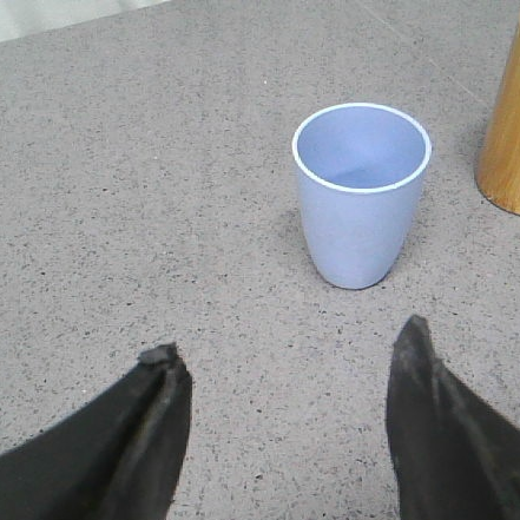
- Of two statements, 'the blue cup is left of the centre' and 'the blue cup is right of the centre', which is false, the first or the second?
- The first.
- Sliding the camera sideways to get the blue cup out of the shot quickest, which way should it move, left or right?
- Left.
